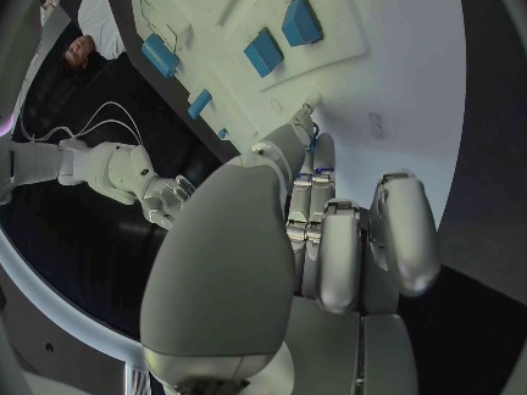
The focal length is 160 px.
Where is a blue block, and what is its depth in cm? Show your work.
Pixel: (262, 51)
Edge pixels: (254, 39), (273, 67)
Apparent size = √((273 - 254)² + (67 - 39)²) = 34 px
True size ≈ 2.0 cm
Depth = focal length × true size / apparent size = 160 × 2.0 / 34 = 9.4 cm
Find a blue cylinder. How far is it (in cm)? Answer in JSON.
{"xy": [204, 99], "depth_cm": 20.5}
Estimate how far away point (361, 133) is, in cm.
11.6
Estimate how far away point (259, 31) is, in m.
0.094
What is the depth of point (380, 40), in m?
0.060
